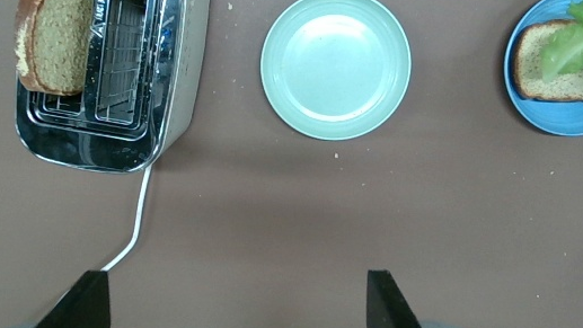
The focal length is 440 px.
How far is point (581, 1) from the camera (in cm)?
56.8
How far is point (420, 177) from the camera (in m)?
0.627
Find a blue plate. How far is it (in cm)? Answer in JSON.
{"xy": [555, 117], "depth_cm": 60.1}
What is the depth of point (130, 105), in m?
0.441
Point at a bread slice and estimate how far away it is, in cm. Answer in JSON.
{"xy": [54, 12], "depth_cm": 38.7}
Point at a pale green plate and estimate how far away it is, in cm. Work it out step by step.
Pixel: (335, 55)
Opposite edges: (261, 64), (411, 64)
Size in pixels = 411 - 261 = 150 px
Actual size: about 19.9 cm
Depth = focal length * actual size / size in pixels = 440 * 19.9 / 150 = 58.4 cm
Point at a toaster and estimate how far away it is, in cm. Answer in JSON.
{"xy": [132, 109], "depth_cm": 43.7}
